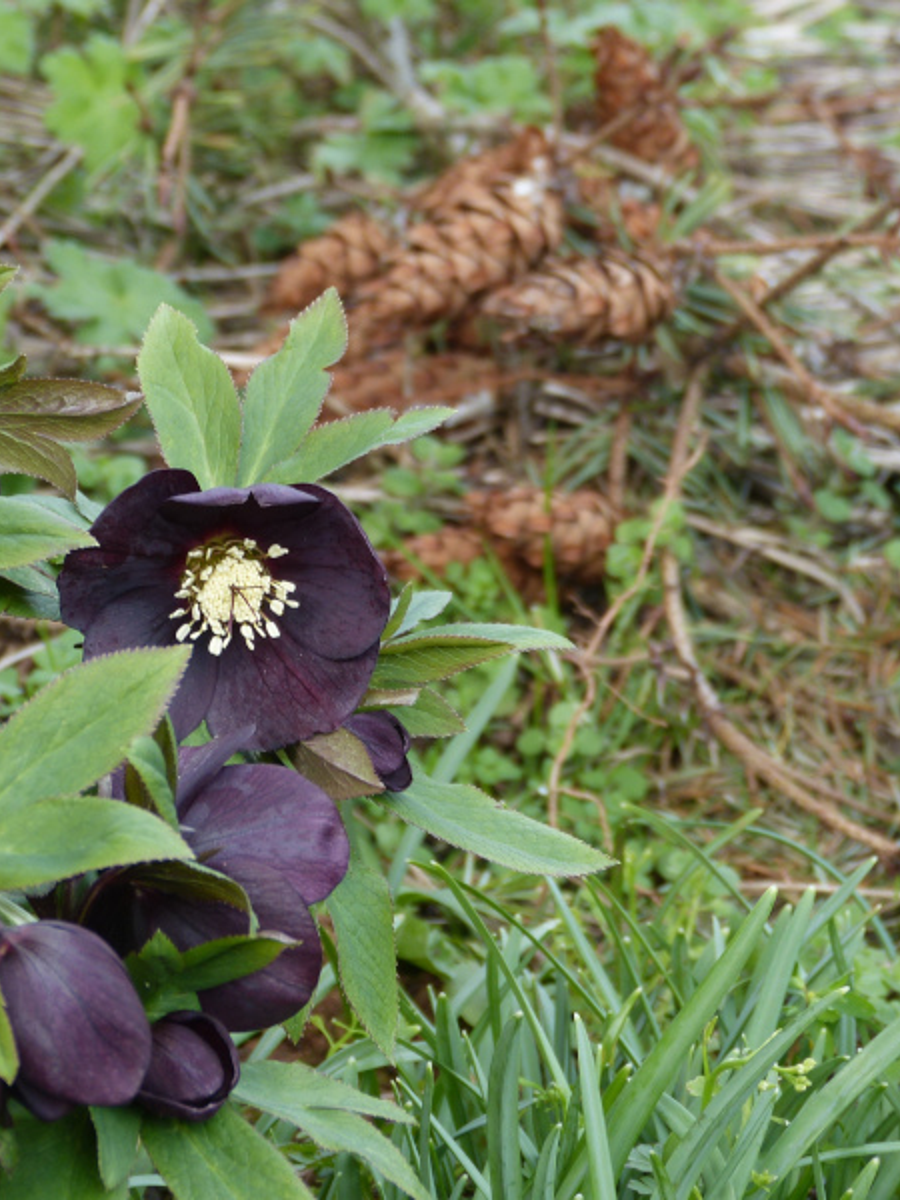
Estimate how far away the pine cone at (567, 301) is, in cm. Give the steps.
Edge pixels: (482, 301), (677, 300)
Actual size: about 5.6 cm
Apparent size = sqrt((677 - 482)^2 + (301 - 300)^2) = 195 px
Focal length: about 5880 px
Distance from the camera = focal length * actual size / apparent size = 5880 * 5.6 / 195 = 168.9 cm
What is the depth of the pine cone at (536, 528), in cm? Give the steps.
Edge pixels: (468, 504), (614, 533)
Actual size: about 4.2 cm
Apparent size = sqrt((614 - 468)^2 + (533 - 504)^2) = 149 px
Distance from the camera = focal length * actual size / apparent size = 5880 * 4.2 / 149 = 165.7 cm
